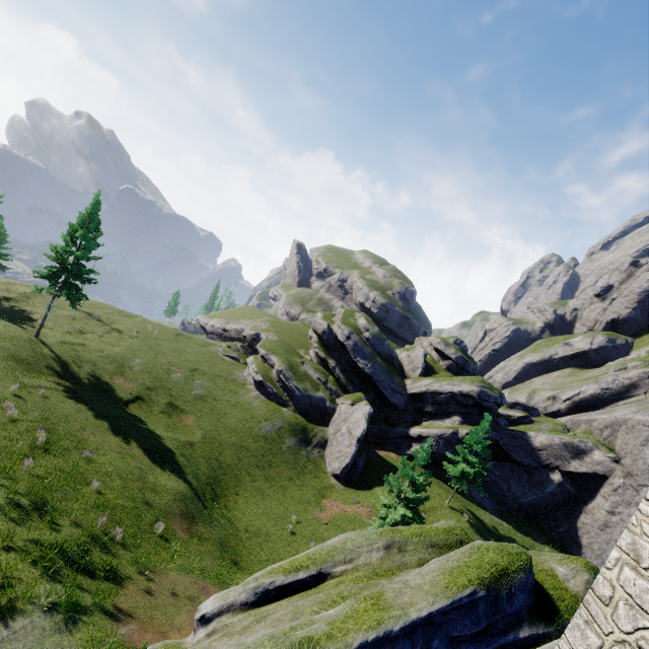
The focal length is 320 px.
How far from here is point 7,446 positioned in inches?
685

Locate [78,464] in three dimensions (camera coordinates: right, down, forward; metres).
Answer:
(-14.99, 8.56, 19.78)

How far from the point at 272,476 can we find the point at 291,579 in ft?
91.1

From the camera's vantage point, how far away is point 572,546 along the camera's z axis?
121 feet

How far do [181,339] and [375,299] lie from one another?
127 feet

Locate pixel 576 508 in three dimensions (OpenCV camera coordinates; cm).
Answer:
(2992, 2185, 3853)

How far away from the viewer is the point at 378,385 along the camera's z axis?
44188 mm

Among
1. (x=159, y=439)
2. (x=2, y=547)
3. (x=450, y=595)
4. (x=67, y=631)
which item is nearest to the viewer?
(x=450, y=595)

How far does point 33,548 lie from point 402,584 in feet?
45.5

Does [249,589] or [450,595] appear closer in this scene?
[450,595]

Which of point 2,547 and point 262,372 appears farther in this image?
point 262,372

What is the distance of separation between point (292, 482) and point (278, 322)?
3171cm

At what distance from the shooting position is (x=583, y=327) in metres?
71.8

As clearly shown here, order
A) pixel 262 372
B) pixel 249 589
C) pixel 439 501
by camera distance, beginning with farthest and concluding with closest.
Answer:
1. pixel 262 372
2. pixel 439 501
3. pixel 249 589

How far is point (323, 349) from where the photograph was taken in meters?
49.7

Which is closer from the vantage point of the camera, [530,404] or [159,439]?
[159,439]

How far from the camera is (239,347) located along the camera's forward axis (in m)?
55.6

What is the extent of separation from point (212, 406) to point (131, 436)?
39.4ft

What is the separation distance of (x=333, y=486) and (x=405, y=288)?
160 ft

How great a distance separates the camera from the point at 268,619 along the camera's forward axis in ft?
23.6

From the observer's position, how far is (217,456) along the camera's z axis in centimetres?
3184

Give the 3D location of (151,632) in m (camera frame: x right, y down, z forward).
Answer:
(-6.41, 11.42, 12.04)

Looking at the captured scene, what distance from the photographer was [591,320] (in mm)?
71062
